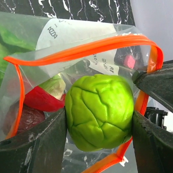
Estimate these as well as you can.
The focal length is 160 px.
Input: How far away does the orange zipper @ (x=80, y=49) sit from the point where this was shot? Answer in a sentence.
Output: The range from the camera to the orange zipper @ (x=80, y=49) is 11.4 centimetres.
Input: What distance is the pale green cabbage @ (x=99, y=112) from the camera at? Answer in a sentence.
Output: The distance between the lens and the pale green cabbage @ (x=99, y=112) is 11.8 centimetres.
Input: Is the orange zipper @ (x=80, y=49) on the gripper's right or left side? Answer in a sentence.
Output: With the gripper as reference, the orange zipper @ (x=80, y=49) sits to the left.
